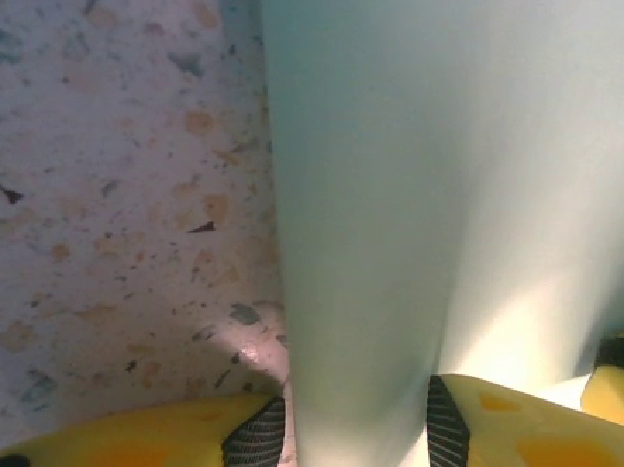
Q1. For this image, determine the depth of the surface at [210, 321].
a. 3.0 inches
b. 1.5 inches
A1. a.

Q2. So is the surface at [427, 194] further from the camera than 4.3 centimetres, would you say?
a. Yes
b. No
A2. a.

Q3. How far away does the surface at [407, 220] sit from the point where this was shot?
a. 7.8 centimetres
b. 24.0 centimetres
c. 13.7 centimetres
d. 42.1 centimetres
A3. a.

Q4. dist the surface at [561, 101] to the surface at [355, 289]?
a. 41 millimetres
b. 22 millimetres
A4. a.

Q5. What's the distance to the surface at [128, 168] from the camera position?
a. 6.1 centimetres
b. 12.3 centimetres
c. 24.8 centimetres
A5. a.

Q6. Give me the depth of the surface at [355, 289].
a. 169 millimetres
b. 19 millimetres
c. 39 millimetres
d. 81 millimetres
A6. d.

